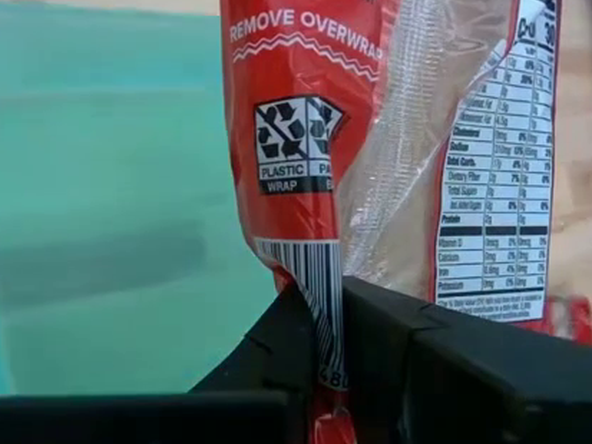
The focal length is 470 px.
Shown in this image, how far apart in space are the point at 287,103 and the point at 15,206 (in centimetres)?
17.0

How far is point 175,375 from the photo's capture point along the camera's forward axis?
0.236 m

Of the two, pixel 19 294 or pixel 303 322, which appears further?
pixel 19 294

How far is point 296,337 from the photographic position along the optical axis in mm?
73

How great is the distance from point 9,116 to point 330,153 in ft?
0.590

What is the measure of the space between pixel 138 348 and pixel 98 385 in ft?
0.080

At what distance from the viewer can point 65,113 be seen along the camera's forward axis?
0.726 feet

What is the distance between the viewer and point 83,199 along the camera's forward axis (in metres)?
0.222

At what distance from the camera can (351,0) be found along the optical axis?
0.098 metres

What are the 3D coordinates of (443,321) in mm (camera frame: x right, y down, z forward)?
(22, 15, 69)

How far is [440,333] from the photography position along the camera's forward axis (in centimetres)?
6.3

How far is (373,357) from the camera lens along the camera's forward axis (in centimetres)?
6.5

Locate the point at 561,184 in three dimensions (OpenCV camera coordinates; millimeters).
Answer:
(235, -34, 419)

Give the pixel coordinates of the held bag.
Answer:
(389, 131)

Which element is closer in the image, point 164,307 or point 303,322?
point 303,322

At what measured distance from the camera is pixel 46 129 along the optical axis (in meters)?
0.216

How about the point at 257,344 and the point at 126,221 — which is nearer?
the point at 257,344

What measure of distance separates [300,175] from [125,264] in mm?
166
